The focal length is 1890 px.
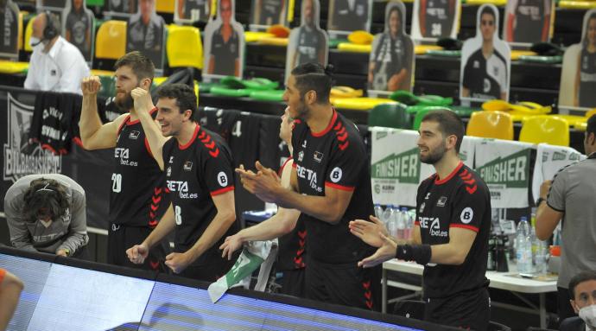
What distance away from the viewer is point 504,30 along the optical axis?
66.3ft

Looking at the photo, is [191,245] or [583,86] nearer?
[191,245]

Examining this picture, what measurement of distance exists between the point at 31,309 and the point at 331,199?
1604mm

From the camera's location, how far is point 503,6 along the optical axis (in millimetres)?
20930

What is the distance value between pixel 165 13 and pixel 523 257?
14137mm

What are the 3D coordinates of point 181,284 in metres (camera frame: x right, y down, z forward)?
(-0.53, 0.55, 8.69)

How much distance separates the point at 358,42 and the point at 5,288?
15.0 metres

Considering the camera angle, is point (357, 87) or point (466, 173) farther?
point (357, 87)

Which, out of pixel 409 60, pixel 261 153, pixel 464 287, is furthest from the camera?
pixel 409 60

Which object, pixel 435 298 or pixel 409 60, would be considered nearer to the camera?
pixel 435 298

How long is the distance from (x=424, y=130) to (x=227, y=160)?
1308 millimetres

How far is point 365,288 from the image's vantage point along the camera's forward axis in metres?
9.45

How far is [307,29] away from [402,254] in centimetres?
1243

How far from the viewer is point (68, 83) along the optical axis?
20.0 meters

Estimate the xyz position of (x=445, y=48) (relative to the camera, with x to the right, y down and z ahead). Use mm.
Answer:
(1618, -1281, 20774)

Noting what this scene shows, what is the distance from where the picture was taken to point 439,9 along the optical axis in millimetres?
20774

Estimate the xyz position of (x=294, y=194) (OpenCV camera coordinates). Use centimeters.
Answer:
(-1, 14, 878)

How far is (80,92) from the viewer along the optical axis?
62.9ft

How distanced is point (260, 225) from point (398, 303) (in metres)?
1.54

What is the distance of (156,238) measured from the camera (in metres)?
10.2

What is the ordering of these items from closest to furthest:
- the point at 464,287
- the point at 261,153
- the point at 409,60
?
1. the point at 464,287
2. the point at 261,153
3. the point at 409,60

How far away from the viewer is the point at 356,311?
769 cm

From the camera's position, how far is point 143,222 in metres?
11.2
